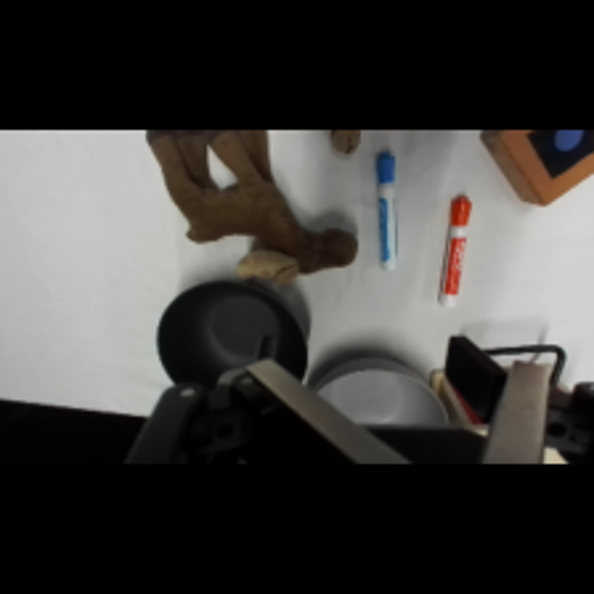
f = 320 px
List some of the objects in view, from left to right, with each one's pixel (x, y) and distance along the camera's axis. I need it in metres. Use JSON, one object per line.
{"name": "black bowl", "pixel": [210, 330], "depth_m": 0.424}
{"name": "brown stuffed animal", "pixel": [285, 247], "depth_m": 0.328}
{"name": "gray bowl", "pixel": [372, 391], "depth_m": 0.443}
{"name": "blue marker", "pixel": [388, 213], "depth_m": 0.340}
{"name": "red marker", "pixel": [460, 208], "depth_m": 0.332}
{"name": "orange box", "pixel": [513, 152], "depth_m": 0.289}
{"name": "black metal handle", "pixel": [560, 354], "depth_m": 0.391}

